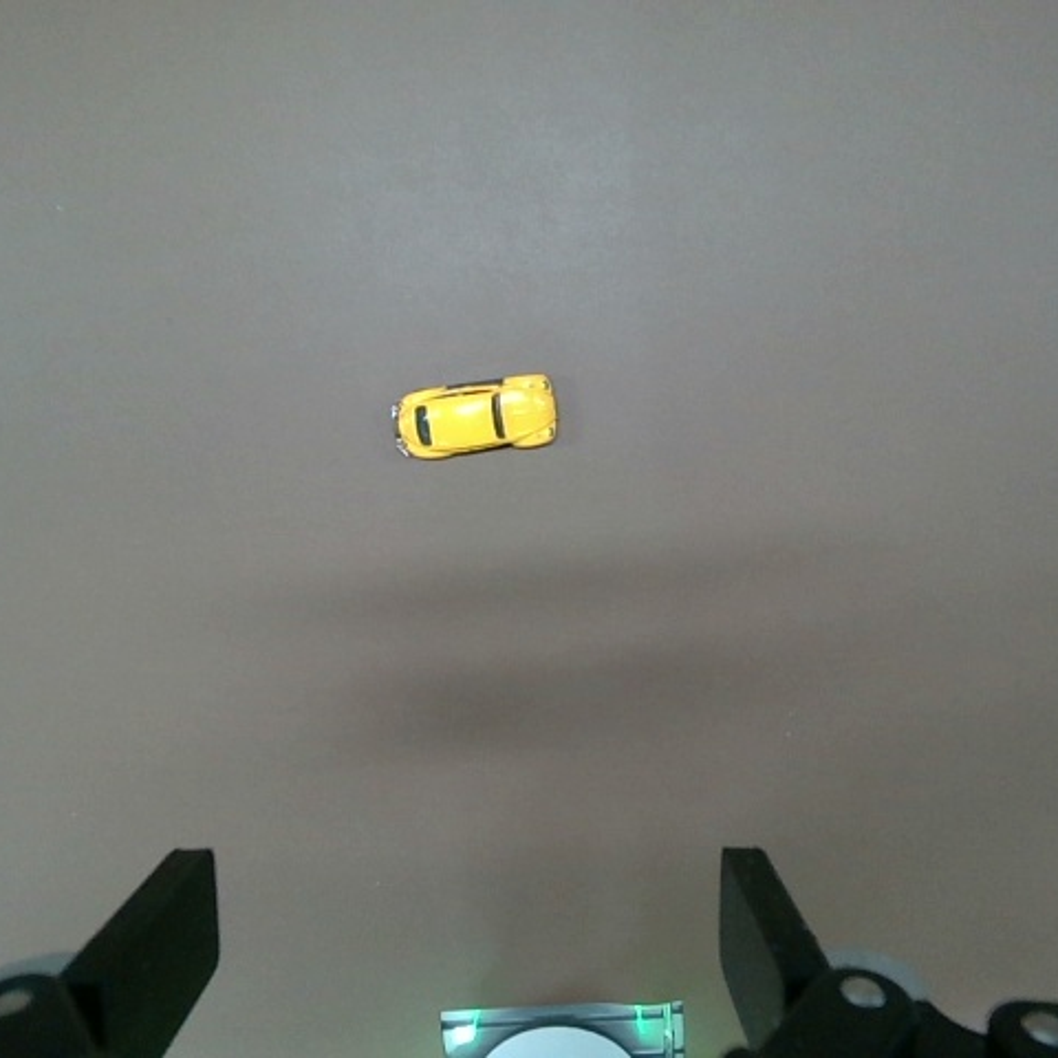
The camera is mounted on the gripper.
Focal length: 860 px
The true width of the car is 1.8 in.
The longest measurement of the car is around 4.3 in.
The car sits 21.8 in from the camera.
